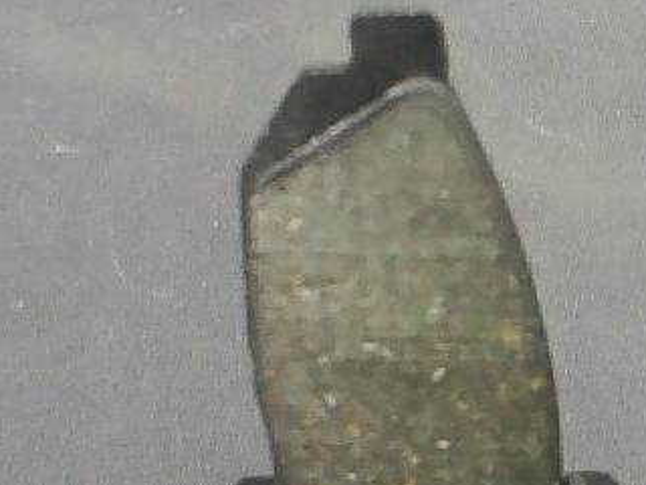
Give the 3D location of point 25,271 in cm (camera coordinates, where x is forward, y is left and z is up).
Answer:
(42.1, 12.0, -1.2)

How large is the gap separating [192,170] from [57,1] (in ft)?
0.344

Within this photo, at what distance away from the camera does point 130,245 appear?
1.401 feet

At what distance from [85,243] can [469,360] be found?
33.8 centimetres

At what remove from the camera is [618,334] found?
1.361 ft

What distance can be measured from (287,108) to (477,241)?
26 millimetres

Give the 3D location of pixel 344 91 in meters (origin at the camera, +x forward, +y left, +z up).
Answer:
(0.112, -0.002, 0.017)

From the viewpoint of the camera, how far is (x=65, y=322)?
41.3 centimetres

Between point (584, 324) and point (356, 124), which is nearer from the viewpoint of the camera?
point (356, 124)

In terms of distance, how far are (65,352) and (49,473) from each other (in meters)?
0.048

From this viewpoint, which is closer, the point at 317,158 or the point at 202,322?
the point at 317,158

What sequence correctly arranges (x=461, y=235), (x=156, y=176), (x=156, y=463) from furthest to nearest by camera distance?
(x=156, y=176) → (x=156, y=463) → (x=461, y=235)

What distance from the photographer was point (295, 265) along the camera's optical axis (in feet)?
0.360

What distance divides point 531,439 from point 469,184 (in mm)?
30

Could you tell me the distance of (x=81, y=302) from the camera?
417mm

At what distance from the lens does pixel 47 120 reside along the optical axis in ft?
1.473

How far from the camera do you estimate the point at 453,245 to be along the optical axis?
0.107 meters

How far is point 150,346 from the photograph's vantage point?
0.410 meters

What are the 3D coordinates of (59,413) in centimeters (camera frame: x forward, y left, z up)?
(39.9, 10.1, -6.6)

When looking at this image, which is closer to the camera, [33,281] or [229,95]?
[33,281]

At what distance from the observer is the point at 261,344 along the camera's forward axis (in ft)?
0.366

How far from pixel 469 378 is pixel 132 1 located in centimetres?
40.0

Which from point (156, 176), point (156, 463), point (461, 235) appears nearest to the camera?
point (461, 235)
